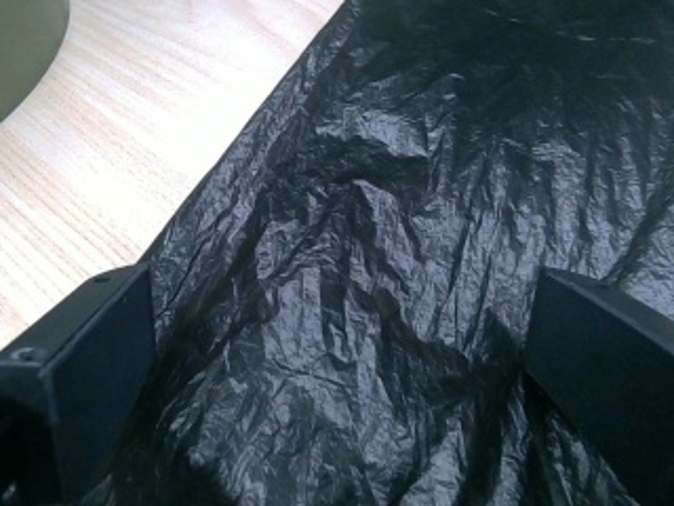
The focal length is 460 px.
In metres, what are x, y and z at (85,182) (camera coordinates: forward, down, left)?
(0.118, -0.019, 0.068)

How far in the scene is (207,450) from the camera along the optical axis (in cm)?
8.9

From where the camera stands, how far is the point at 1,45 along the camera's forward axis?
120 mm

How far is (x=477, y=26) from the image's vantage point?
162 mm

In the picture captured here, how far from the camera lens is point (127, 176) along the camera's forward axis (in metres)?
0.12

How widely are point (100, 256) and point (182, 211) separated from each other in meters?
0.02

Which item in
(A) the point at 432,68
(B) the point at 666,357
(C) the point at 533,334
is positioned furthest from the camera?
(A) the point at 432,68

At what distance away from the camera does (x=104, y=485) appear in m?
0.08

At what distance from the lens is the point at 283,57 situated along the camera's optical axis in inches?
5.81

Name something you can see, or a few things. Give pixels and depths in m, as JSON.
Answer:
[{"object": "crinkled black plastic bag", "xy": [437, 243], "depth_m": 0.117}]

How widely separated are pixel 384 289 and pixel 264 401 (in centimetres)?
3.8

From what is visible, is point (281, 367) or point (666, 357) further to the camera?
point (281, 367)

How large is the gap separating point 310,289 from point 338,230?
0.70 inches

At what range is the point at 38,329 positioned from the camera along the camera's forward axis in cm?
6.1

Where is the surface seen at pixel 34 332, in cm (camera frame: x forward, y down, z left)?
(6.0, 1.1, 4.2)

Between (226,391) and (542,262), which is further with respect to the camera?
(542,262)

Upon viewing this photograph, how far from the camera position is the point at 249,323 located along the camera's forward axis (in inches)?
4.06

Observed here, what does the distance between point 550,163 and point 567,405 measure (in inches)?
2.95
